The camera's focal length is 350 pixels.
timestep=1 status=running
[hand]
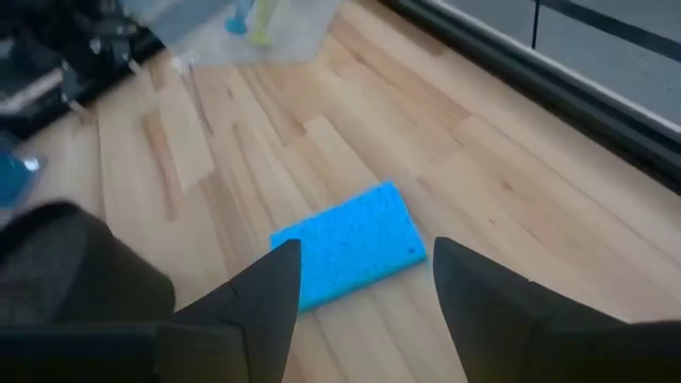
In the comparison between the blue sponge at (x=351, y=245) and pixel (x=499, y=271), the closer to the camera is pixel (x=499, y=271).
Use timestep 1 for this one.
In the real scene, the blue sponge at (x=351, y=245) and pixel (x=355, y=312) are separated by 45 mm, point to point.
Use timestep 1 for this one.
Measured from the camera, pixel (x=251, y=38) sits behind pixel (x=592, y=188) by 208 mm.
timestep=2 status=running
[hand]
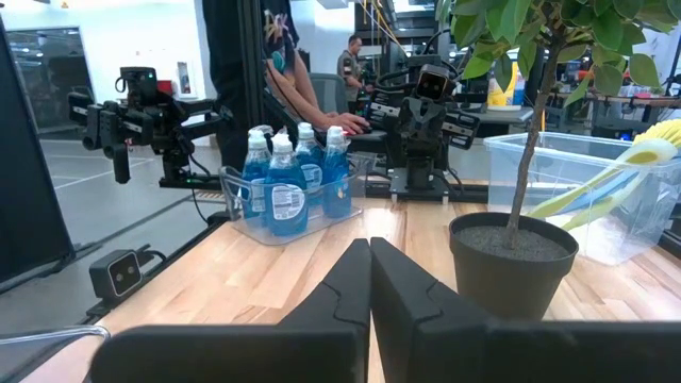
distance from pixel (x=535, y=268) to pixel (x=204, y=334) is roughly 335 mm
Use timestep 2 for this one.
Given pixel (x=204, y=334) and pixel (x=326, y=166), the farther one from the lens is pixel (x=326, y=166).
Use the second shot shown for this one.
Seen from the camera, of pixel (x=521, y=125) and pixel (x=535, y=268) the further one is pixel (x=521, y=125).
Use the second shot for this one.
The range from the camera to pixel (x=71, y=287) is 1940 mm.
